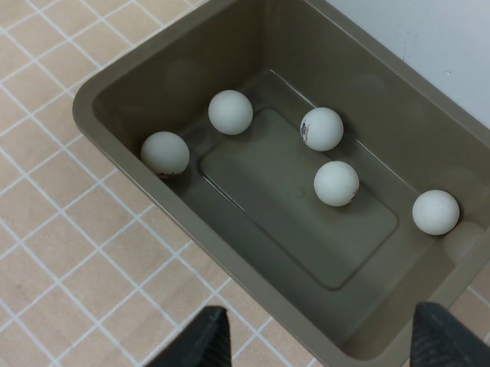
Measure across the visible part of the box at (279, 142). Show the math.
Actual span ≈ 30.8 cm
Edge pixels: (153, 37), (461, 293)
Span in pixels = √((461 − 153)² + (293 − 37)²) = 400 px
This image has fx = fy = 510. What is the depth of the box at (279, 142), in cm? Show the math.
Distance = focal length × actual span / span in pixels = 510 × 30.8 / 400 = 39.3 cm
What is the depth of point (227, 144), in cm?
48.0
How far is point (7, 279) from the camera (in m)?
0.405
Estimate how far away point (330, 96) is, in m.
0.489
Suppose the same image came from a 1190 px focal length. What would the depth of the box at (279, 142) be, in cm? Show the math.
Distance = focal length × actual span / span in pixels = 1190 × 30.8 / 400 = 91.6 cm
